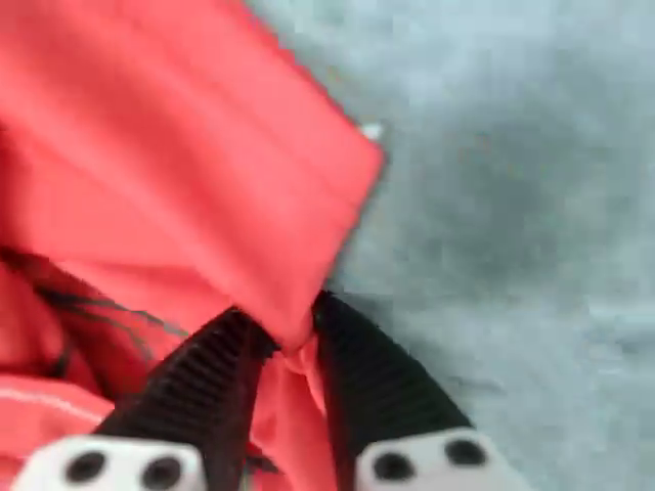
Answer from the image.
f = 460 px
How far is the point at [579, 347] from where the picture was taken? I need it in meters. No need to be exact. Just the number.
0.13
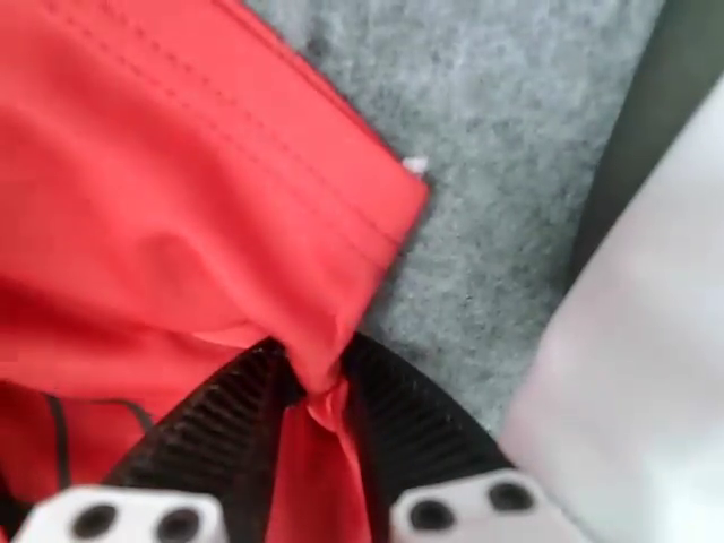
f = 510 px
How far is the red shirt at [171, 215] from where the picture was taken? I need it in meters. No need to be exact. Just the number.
0.10
